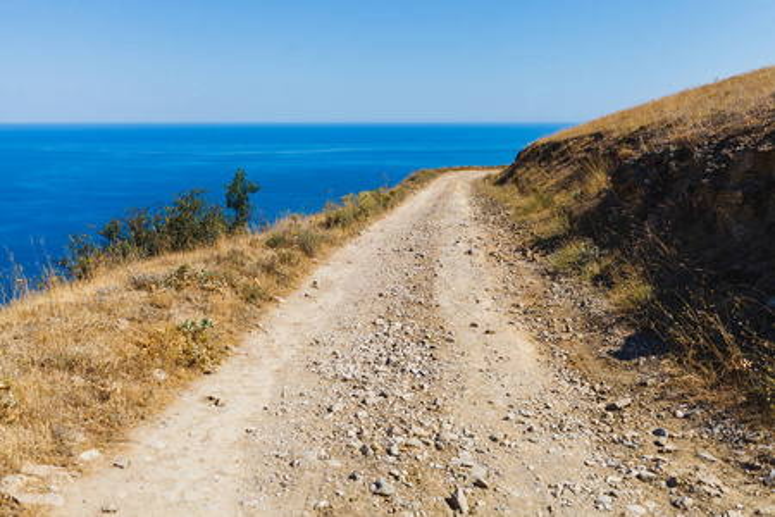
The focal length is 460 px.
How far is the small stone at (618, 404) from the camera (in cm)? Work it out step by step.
Opposite edges: (606, 409), (631, 400)
Physical size: about 31.6 cm
Apparent size = sqrt((631 - 606)^2 + (409 - 400)^2) = 27 px
Distance = focal length * physical size / apparent size = 460 * 31.6 / 27 = 538.4 cm
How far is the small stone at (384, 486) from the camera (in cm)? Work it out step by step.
Opposite edges: (373, 481), (393, 495)
Physical size: about 21.9 cm
Apparent size = sqrt((393 - 373)^2 + (495 - 481)^2) = 24 px
Distance = focal length * physical size / apparent size = 460 * 21.9 / 24 = 419.8 cm
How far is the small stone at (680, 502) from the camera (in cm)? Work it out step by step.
Opposite edges: (671, 500), (693, 504)
Physical size: about 18.2 cm
Apparent size = sqrt((693 - 671)^2 + (504 - 500)^2) = 22 px
Distance = focal length * physical size / apparent size = 460 * 18.2 / 22 = 380.5 cm
